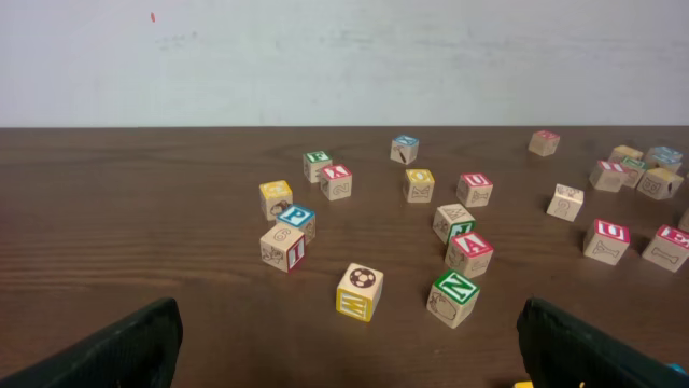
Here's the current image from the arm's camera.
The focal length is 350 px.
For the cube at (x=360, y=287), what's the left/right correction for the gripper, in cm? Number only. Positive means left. -1.1
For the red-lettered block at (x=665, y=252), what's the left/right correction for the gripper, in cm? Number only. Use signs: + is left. -32.0
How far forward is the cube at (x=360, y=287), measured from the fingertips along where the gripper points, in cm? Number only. 14.5
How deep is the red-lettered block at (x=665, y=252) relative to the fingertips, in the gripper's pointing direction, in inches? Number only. 8.5
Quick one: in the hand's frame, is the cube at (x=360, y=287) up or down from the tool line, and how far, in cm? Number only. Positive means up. -11.5
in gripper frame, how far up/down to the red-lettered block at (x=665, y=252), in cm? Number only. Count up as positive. -13.3
